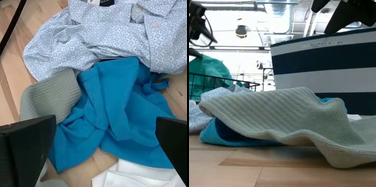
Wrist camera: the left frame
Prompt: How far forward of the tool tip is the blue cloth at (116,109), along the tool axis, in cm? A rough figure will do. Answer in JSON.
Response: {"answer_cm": 12}

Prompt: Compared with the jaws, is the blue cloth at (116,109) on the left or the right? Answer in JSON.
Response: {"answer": "right"}

